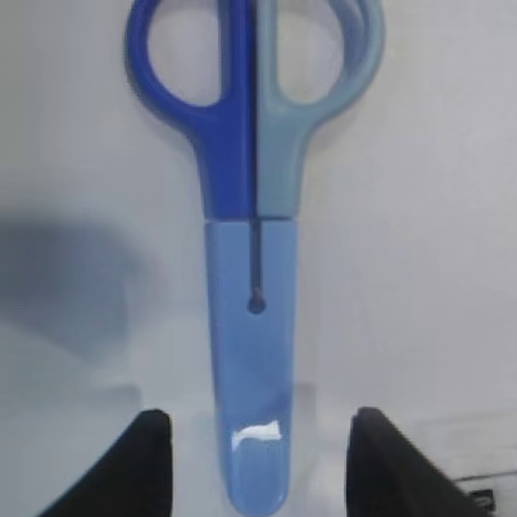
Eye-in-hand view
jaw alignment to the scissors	Left by 0.2cm; up by 5.5cm.
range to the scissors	13.4cm.
